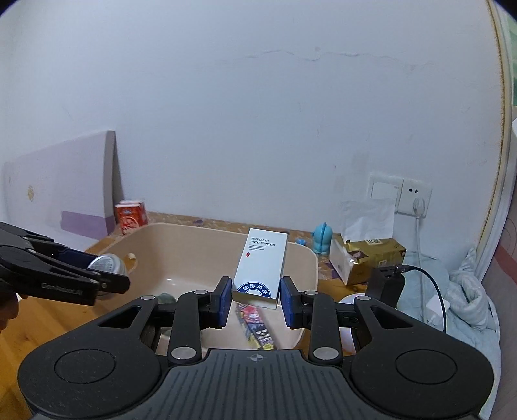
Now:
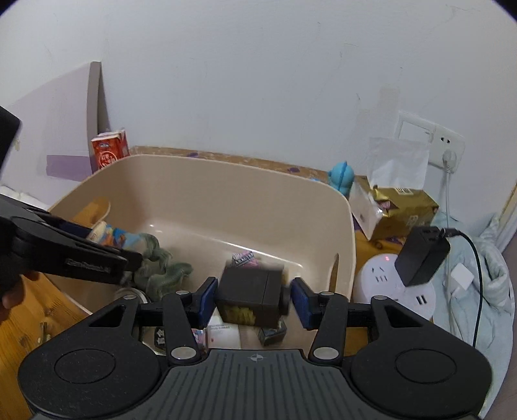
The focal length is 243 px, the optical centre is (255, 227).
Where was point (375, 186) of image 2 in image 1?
[348, 241]
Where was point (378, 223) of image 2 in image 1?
[351, 270]
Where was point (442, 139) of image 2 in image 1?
[410, 190]
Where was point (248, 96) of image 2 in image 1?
[244, 171]
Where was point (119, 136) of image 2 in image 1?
[139, 205]
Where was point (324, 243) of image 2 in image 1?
[303, 287]
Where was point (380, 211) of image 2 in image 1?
[351, 260]
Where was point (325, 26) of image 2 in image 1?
[304, 106]
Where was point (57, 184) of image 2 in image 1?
[71, 239]
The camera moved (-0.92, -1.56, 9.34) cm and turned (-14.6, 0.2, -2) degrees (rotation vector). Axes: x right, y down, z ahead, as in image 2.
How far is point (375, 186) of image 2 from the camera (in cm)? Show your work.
In image 1: (348, 241)
Lens distortion: too large to triangulate
Estimated depth ≈ 33.0 cm
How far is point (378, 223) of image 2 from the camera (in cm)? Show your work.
In image 1: (351, 270)
Lens distortion: too large to triangulate
Estimated depth ≈ 32.0 cm
